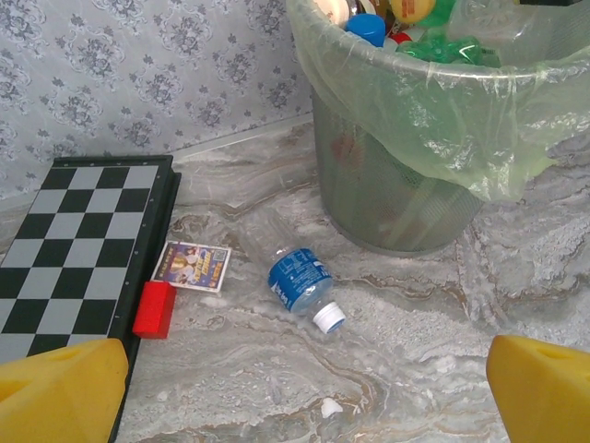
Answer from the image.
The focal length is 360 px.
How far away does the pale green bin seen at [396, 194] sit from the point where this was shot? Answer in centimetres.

The camera sees the pale green bin seen at [396, 194] at a depth of 35.0 cm.

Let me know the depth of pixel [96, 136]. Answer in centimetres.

Measured from the camera, pixel [96, 136] is 53.7 cm away.

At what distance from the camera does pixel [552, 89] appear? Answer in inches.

In camera coordinates, pixel [552, 89] has a depth of 8.5 in.

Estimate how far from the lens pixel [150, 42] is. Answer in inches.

The distance between the lens and pixel [150, 42] is 18.2 in.

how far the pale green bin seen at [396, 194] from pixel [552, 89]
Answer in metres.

In the real scene, the pale green bin seen at [396, 194] and pixel [552, 89] are separated by 0.156 m, point to point.

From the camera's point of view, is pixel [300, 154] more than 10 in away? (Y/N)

Y

